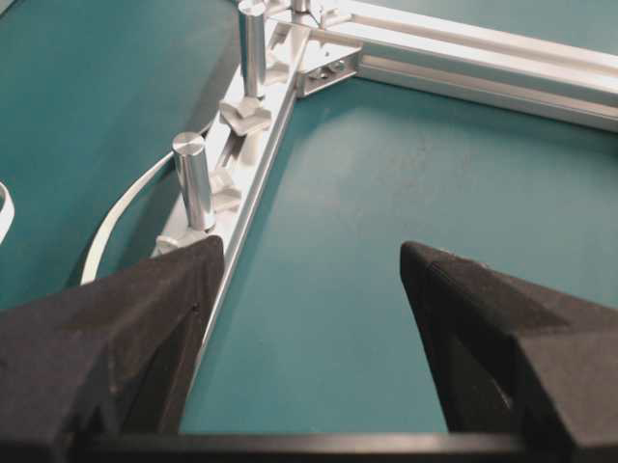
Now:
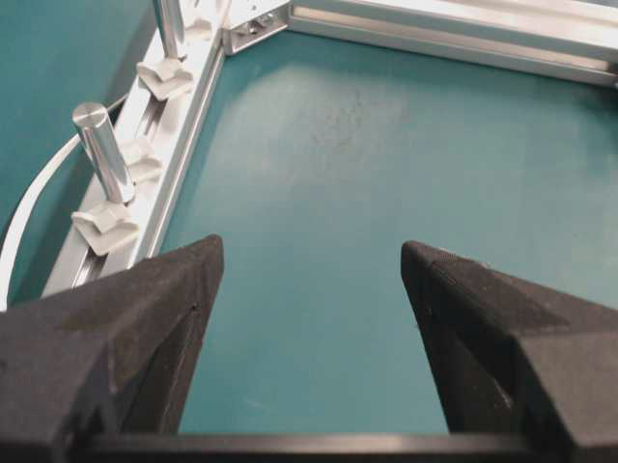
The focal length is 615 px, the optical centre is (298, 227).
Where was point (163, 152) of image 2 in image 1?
[242, 184]
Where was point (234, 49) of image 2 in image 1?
[305, 92]
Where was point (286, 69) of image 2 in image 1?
[353, 113]
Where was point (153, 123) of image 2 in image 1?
[231, 157]
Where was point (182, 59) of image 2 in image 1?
[260, 98]
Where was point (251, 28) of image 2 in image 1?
[322, 73]
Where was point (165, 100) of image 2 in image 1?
[244, 136]
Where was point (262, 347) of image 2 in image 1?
[329, 378]
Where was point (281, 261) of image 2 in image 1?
[348, 295]
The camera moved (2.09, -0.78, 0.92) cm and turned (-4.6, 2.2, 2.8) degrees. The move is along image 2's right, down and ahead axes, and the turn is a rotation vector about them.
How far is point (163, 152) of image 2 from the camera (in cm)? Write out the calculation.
Same point in image 1: (242, 184)
Lens distortion: small
With the camera's turn undone = (242, 184) rotated by (4.6, -2.2, -2.8) degrees = (214, 137)
Shift in x = 214 − 163 = 51 px
Pixels from centre = 214 − 298 = -84 px
Depth = (focal length × move right − pixels from centre × move ahead) ÷ shift = (615 × 2.09 − (-84) × 0.92) ÷ 51 = (1285.35 − (-77.28)) ÷ 51 = 1362.63 ÷ 51 = 26.7 cm
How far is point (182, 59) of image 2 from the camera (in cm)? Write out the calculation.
Same point in image 1: (260, 98)
Lens distortion: small
With the camera's turn undone = (260, 98) rotated by (4.6, -2.2, -2.8) degrees = (228, 48)
Shift in x = 228 − 182 = 46 px
Pixels from centre = 228 − 298 = -70 px
Depth = (focal length × move right − pixels from centre × move ahead) ÷ shift = (615 × 2.09 − (-70) × 0.92) ÷ 46 = (1285.35 − (-64.4)) ÷ 46 = 1349.75 ÷ 46 = 29.3 cm
